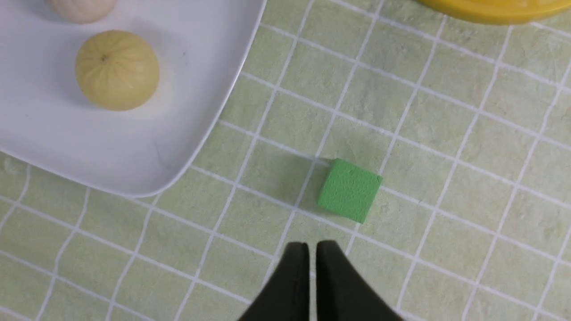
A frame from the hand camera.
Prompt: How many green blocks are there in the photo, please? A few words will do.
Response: One green block.

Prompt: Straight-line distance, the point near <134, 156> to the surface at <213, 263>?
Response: around 10.0 cm

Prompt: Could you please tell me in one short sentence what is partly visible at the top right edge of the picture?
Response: It is a yellow object with a smooth, curved edge.

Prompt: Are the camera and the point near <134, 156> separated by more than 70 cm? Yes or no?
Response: no

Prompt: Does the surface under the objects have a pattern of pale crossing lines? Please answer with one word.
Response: Yes

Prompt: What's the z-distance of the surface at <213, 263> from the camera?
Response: around 30.5 cm

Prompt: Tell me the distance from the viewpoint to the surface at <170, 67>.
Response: around 30.4 cm

